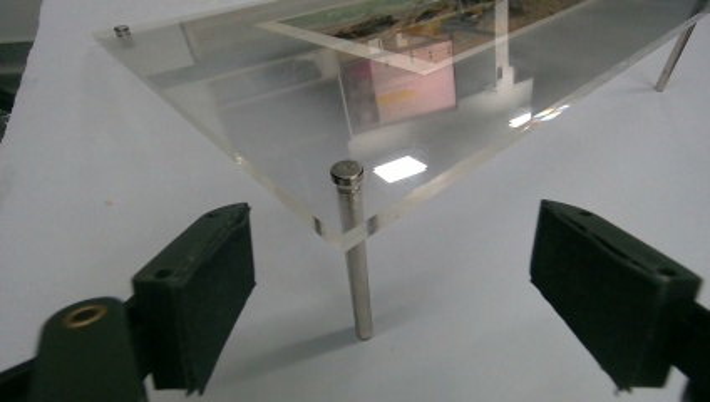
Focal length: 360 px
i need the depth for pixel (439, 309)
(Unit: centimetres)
Looks like 13.9 centimetres.
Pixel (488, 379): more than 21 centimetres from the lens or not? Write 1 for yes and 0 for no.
0
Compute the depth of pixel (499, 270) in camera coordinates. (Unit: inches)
It's 6.0 inches away.
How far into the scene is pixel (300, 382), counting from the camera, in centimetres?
The depth is 11.8 centimetres.
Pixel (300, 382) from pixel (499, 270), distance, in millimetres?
That's roughly 91 millimetres.
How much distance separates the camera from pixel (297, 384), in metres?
0.117 metres, roughly.
